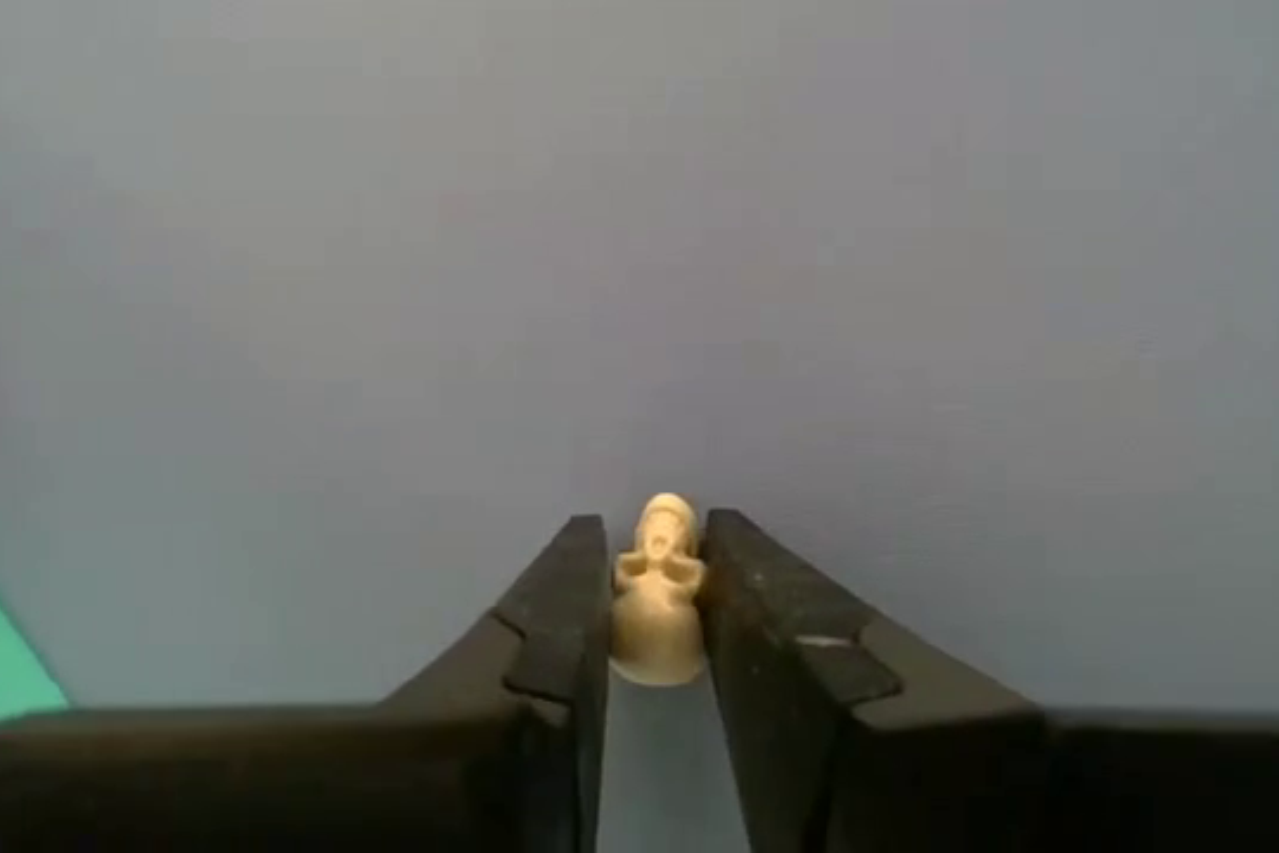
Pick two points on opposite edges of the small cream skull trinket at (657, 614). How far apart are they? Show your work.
Physical span ≈ 2.5 cm
Endpoints: (656, 686), (660, 494)
Span in pixels = √((660 - 656)² + (686 - 494)²) = 192 px
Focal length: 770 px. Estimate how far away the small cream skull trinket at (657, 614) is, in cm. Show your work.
Depth = focal length × physical span / span in pixels = 770 × 2.5 / 192 = 10.0 cm
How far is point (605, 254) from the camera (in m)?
0.116
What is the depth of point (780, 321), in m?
0.106
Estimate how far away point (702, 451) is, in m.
0.107
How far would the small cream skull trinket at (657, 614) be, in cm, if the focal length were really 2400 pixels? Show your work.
Depth = focal length × physical span / span in pixels = 2400 × 2.5 / 192 = 31.2 cm
